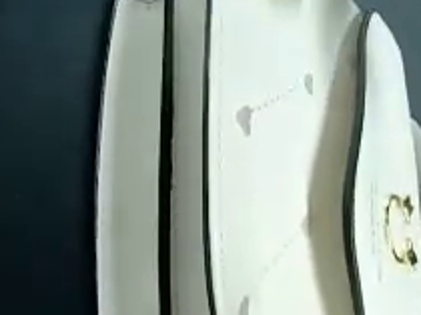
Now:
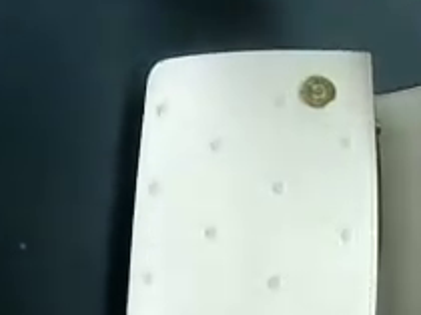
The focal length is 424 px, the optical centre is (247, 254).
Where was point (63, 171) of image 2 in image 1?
[16, 22]
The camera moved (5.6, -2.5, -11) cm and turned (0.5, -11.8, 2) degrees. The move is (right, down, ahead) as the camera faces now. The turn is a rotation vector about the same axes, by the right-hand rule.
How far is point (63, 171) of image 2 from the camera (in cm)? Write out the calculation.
Match in image 1: (16, 22)
Lens distortion: too large to triangulate
Depth by eye ~ 23.8 cm
